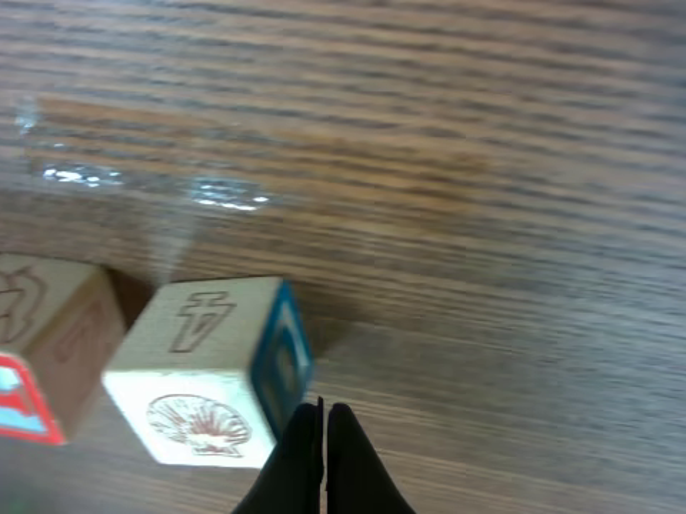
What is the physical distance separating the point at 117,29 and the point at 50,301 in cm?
5.7

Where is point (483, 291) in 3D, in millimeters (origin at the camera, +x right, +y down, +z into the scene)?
(29, 7, 97)

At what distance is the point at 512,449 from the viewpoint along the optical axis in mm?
125

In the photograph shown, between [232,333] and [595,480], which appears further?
[595,480]

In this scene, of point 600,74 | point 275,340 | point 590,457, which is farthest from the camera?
point 590,457

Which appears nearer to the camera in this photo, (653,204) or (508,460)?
(653,204)

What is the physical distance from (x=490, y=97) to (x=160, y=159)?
6.1 centimetres

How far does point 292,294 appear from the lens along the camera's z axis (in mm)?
104

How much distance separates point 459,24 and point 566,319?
0.207 feet

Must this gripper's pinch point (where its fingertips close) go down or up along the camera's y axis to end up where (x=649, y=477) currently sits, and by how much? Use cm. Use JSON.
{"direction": "down", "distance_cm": 2.4}

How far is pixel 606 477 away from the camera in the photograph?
127 mm

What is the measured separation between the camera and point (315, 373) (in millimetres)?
119

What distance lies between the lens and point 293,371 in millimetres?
100

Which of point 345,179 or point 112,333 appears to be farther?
point 112,333

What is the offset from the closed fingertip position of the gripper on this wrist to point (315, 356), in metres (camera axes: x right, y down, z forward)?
(-0.003, -0.010, 0.020)

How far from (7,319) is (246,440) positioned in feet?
0.178

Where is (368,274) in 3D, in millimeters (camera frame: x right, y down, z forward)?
(5, 4, 99)

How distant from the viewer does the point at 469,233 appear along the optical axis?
0.295 ft

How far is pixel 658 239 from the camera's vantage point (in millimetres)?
86

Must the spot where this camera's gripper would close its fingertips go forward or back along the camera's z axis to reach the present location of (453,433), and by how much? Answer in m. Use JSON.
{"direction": "forward", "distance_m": 0.030}

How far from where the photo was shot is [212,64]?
7.8 centimetres

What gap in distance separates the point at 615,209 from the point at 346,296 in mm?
54

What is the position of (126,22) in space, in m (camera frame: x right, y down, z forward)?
(-0.036, -0.039, 0.075)

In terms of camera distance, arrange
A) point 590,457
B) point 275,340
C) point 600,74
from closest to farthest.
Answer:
point 600,74
point 275,340
point 590,457

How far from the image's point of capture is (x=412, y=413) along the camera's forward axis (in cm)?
12.2

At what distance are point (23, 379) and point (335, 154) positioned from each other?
0.074 metres

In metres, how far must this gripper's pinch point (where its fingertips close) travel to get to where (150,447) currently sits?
0.037
